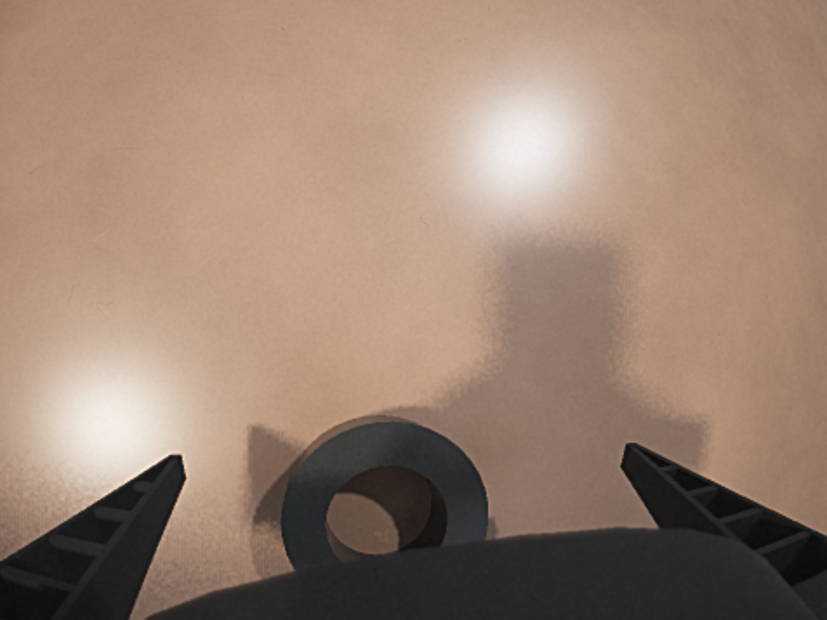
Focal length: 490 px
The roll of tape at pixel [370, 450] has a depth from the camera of 12.1 cm.
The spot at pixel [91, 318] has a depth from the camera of 13.4 cm.
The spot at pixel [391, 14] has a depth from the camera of 16.6 cm.
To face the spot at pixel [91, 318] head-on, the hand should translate 9.5 cm to the left and 2.4 cm up.
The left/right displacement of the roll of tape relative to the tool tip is 0.9 cm to the left.
